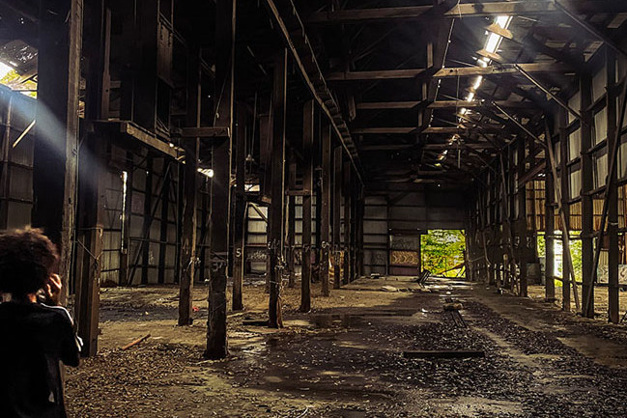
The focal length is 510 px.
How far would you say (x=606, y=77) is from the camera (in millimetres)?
10858

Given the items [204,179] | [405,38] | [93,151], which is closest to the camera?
[93,151]

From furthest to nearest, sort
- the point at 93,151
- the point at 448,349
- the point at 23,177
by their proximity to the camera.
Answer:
the point at 23,177 > the point at 448,349 > the point at 93,151

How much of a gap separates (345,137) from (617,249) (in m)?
10.2

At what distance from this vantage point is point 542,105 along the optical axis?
47.4 feet

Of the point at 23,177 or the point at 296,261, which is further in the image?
the point at 296,261

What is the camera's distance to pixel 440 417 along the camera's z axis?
4.01 m

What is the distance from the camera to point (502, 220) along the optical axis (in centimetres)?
2069

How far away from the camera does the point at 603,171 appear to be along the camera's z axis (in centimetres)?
1123

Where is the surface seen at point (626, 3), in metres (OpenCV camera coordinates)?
(5.05, -3.33, 8.95)

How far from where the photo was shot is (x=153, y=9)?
20.3ft

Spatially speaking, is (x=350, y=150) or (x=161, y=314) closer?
(x=161, y=314)

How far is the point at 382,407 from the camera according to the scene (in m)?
4.22

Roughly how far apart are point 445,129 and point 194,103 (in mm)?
11804

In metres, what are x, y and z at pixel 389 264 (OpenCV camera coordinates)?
(4.49, 3.34, 31.02)

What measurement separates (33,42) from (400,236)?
81.2ft

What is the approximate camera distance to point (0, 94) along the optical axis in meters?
11.4

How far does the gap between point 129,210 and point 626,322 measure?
14898 millimetres

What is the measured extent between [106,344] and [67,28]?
14.6 feet

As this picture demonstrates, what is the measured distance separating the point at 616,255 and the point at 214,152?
8.05 m

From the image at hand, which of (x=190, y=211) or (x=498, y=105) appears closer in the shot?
(x=190, y=211)

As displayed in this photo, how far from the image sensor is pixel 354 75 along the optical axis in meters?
12.7

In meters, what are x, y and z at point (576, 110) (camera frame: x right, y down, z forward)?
(6.20, -2.32, 12.87)
